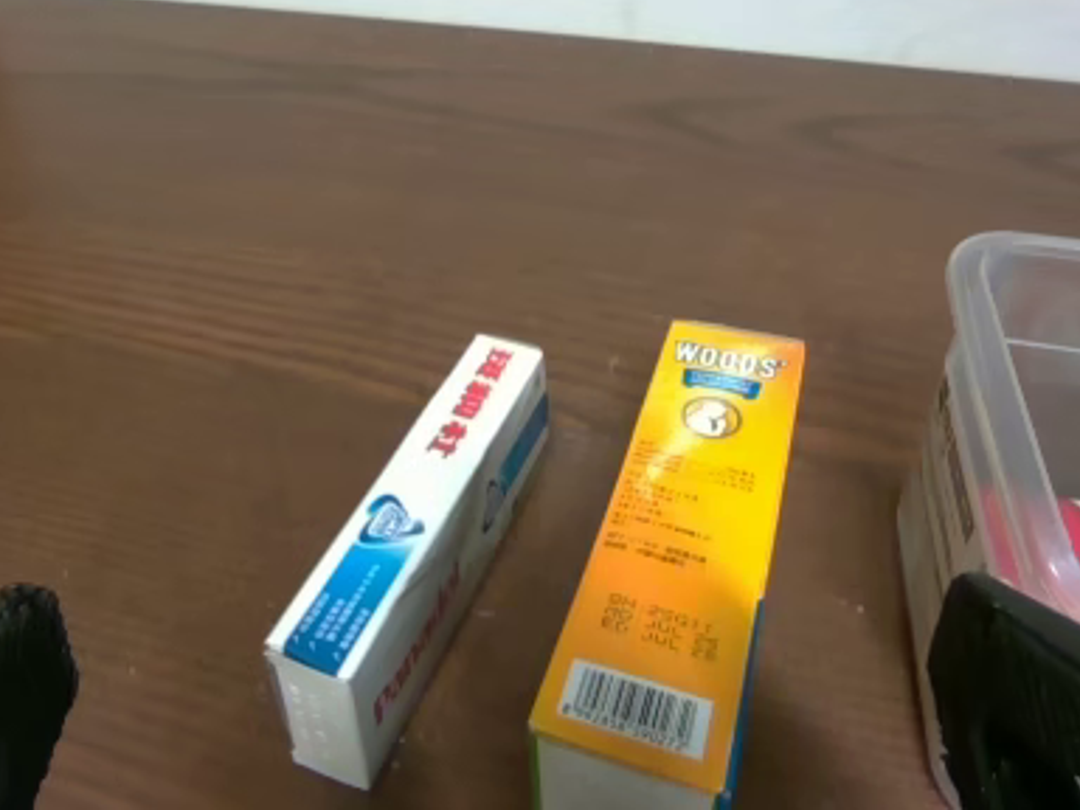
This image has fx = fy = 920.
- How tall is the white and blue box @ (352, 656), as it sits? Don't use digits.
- Fifty-three millimetres
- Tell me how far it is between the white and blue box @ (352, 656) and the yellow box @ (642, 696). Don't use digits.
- Sixty-four millimetres
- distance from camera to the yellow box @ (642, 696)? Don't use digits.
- One hundred ninety millimetres
